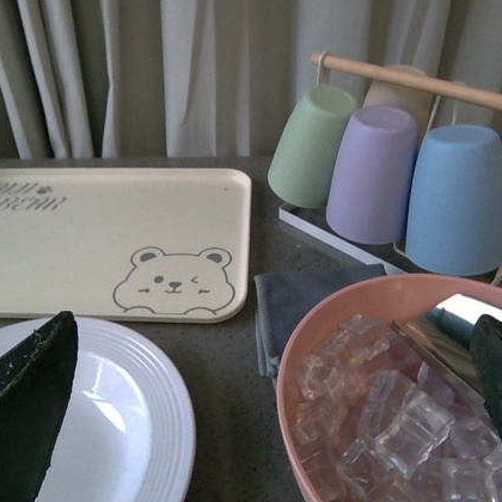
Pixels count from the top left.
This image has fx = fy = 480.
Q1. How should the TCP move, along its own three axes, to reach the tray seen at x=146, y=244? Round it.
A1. Left 0.11m, down 0.21m and forward 0.36m.

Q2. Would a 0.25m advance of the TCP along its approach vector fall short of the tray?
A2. Yes.

